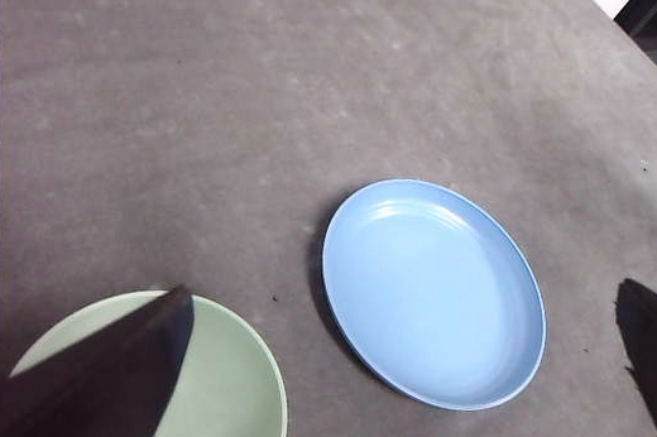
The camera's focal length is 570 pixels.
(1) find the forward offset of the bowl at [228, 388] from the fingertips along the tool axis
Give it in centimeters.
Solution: About 17.7 cm
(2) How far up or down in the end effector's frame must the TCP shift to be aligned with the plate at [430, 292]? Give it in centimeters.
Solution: Down by 19.8 cm
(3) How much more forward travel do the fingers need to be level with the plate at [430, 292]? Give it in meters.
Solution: About 0.303 m
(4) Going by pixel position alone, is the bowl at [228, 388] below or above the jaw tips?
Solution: Below
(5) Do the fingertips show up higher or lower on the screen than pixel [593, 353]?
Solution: Higher
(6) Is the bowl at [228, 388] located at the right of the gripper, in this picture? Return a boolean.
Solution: False
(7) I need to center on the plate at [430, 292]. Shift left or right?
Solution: Right
